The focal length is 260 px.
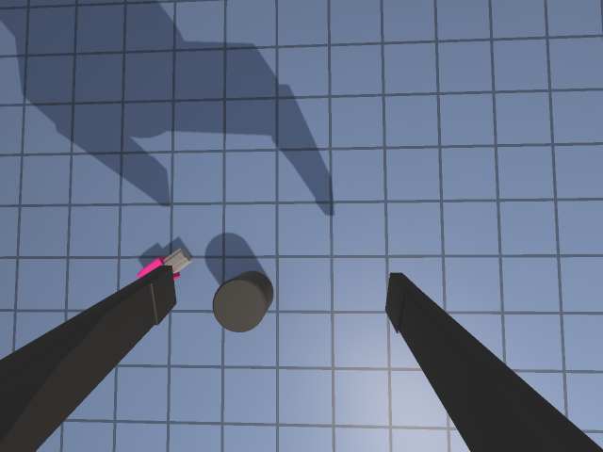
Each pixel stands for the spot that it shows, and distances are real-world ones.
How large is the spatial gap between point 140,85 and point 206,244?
13.3cm

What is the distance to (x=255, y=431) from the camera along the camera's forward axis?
182mm

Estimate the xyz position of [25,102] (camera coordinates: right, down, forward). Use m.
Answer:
(-0.215, -0.097, 0.200)

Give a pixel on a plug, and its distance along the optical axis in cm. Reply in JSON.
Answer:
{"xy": [173, 260], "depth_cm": 17.7}

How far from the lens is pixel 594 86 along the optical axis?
0.18m

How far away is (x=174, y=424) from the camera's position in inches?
7.25

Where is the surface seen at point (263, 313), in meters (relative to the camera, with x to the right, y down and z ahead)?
(-0.023, 0.052, 0.152)

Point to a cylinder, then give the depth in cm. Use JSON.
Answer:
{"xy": [243, 301], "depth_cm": 15.2}

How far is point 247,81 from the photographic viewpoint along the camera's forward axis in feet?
0.64

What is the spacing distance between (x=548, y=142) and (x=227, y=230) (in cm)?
24.0

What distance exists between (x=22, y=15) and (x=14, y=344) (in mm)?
256

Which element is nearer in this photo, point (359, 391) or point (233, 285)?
point (233, 285)

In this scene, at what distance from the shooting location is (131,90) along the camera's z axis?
0.20 metres

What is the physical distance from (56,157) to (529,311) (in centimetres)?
36.6

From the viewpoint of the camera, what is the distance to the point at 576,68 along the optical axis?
0.18m

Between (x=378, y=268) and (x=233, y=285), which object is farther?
(x=378, y=268)

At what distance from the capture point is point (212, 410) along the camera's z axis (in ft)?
0.60

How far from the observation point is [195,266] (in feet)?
0.62
